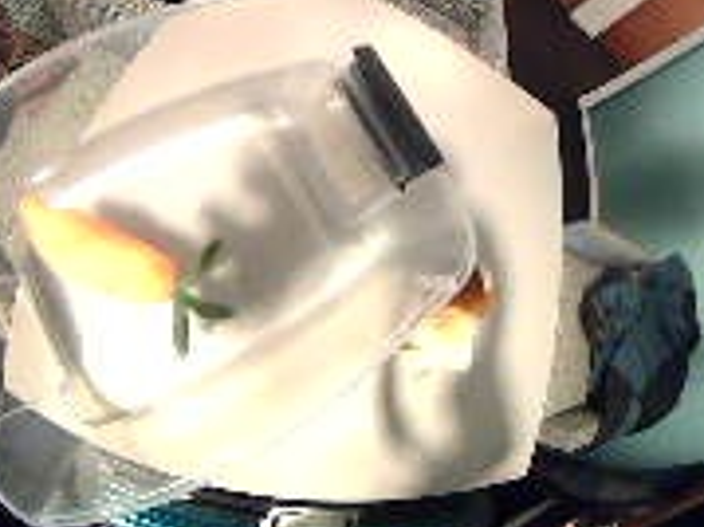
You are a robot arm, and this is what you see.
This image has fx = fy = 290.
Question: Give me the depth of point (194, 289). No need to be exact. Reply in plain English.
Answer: In camera coordinates, point (194, 289) has a depth of 28 cm.

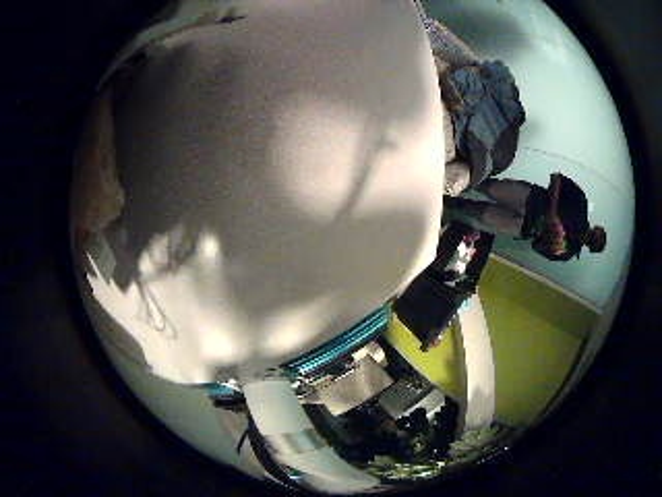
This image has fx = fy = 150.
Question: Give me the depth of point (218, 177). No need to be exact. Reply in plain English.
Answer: In camera coordinates, point (218, 177) has a depth of 6 cm.

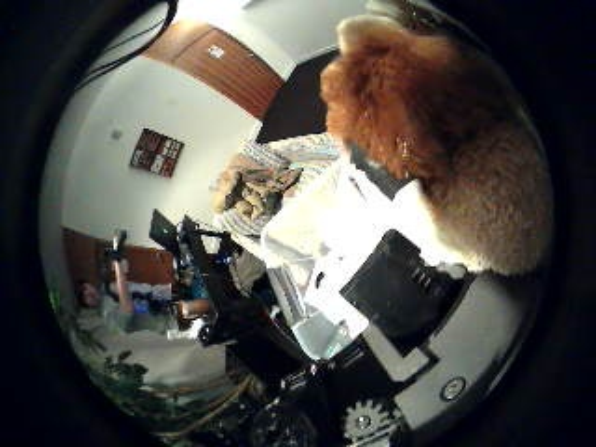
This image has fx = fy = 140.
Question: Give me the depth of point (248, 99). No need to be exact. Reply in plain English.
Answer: In camera coordinates, point (248, 99) has a depth of 200 cm.

